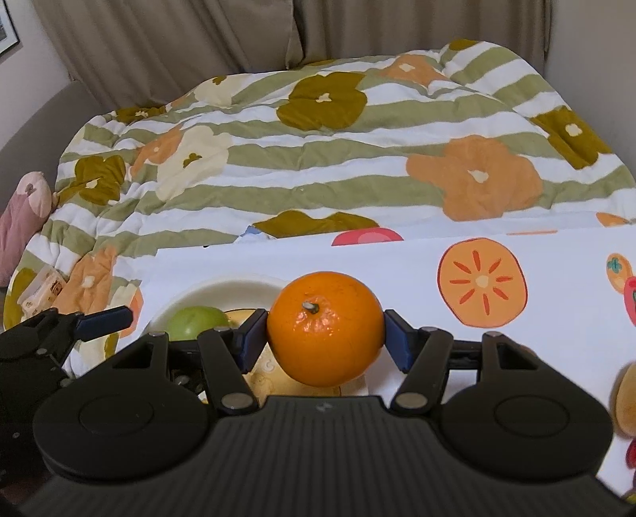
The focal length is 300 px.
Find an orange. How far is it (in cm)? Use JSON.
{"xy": [325, 322], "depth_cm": 11.5}
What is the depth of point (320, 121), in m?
0.725
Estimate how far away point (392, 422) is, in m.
0.050
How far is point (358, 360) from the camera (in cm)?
11.4
